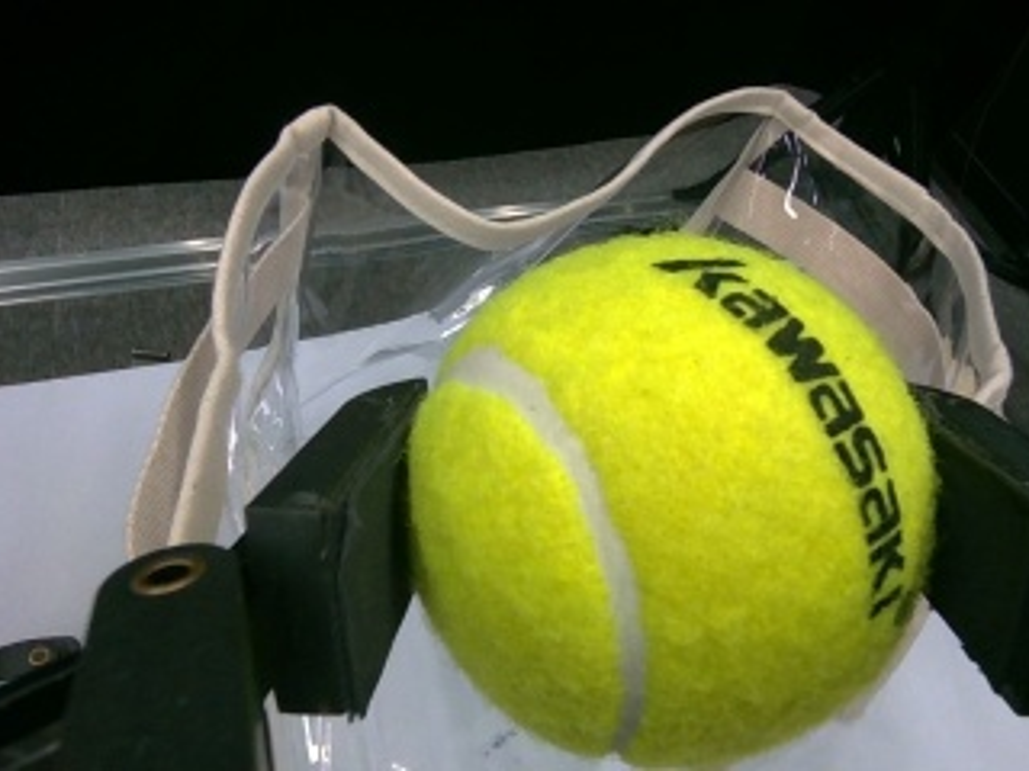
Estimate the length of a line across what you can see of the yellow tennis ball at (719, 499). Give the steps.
True size ~ 5.0 cm
Opposite edges: (409, 499), (934, 499)
Apparent size = 934 - 409 = 525 px
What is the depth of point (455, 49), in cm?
119.0
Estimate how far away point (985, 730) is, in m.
0.33
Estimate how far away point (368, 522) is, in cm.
6.9
